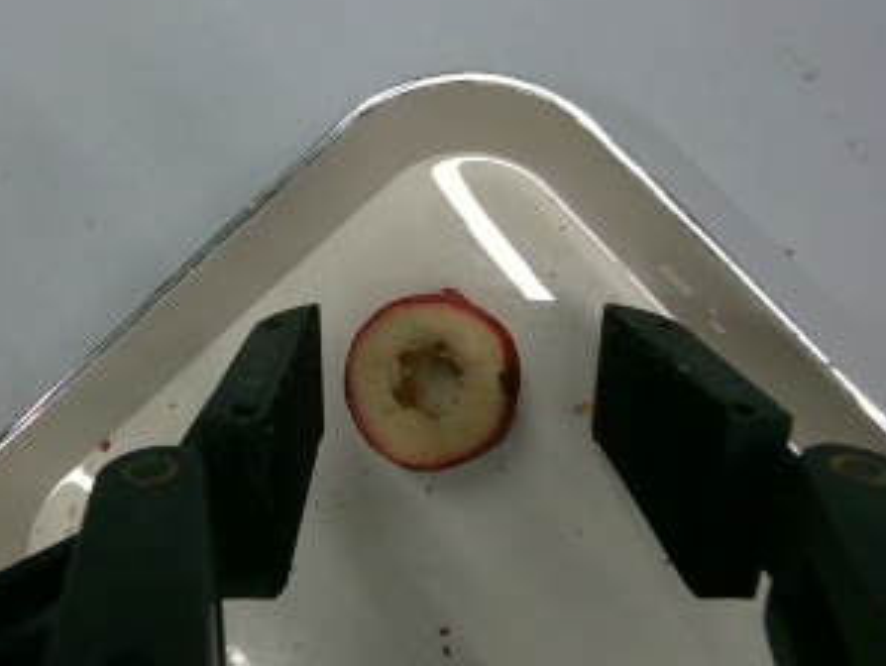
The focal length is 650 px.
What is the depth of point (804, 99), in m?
0.118
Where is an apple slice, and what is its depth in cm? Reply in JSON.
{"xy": [432, 355], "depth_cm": 10.7}
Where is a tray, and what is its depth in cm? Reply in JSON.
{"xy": [486, 563], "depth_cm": 11.7}
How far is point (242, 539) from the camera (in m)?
0.070
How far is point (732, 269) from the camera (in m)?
0.100
